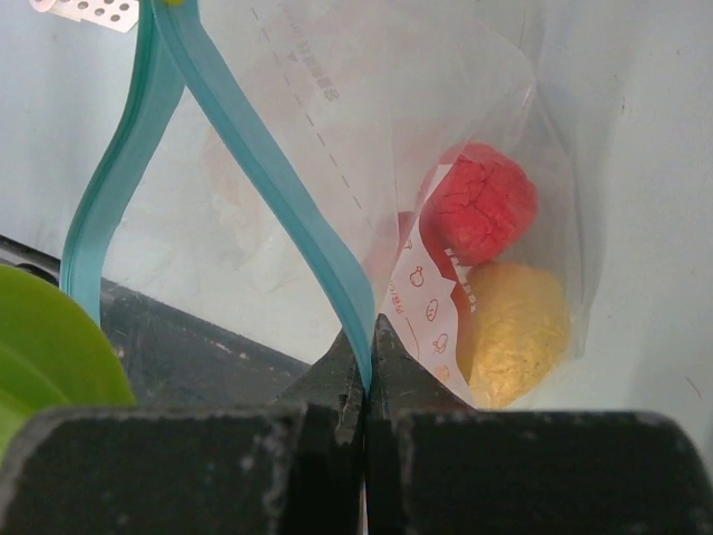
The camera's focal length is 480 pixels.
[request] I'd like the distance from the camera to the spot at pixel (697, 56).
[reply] 260mm
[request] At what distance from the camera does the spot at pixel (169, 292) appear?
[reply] 471mm
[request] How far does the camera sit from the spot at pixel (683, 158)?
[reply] 267mm
